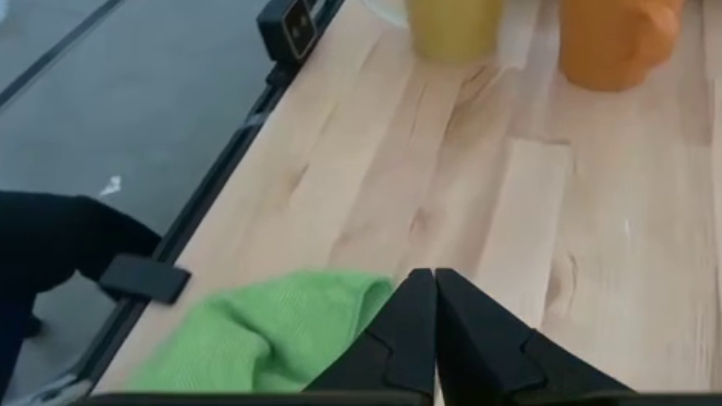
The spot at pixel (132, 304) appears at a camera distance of 33.6 cm.
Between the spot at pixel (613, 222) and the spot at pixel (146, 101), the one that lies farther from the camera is the spot at pixel (146, 101).
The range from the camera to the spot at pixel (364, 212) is 34.8 cm.
